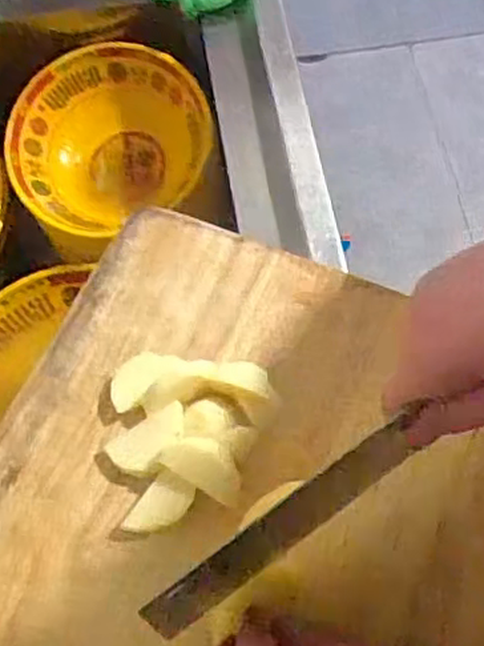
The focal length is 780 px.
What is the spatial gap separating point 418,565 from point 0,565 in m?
0.227

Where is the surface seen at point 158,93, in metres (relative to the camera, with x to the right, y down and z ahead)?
(-0.074, -0.204, 0.693)

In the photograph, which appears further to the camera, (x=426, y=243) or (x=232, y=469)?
(x=426, y=243)

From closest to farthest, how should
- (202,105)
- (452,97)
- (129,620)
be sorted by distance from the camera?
1. (129,620)
2. (202,105)
3. (452,97)

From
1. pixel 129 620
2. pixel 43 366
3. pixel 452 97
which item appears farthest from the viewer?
pixel 452 97

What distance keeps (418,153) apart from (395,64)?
19.2 centimetres

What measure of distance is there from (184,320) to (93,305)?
5.8 cm

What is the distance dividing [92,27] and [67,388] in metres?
0.357

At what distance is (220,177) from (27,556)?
1.176ft

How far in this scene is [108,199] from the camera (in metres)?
0.682

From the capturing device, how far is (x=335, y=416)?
446mm

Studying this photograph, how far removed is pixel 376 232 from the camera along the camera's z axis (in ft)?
5.113

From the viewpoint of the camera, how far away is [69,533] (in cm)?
43.8

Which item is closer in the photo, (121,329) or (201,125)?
(121,329)

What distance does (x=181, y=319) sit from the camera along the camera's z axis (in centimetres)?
48.7

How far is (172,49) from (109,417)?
13.90 inches

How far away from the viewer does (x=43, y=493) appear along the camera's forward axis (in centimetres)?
44.8

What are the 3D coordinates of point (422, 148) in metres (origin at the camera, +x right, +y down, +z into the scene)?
(0.364, -0.352, 1.553)

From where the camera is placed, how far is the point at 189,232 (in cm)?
51.5

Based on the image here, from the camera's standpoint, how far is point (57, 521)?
1.447ft

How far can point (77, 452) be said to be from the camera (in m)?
0.458

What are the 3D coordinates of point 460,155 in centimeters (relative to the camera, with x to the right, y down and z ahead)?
(44.5, -34.1, 156.2)

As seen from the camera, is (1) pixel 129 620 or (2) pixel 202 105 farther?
(2) pixel 202 105
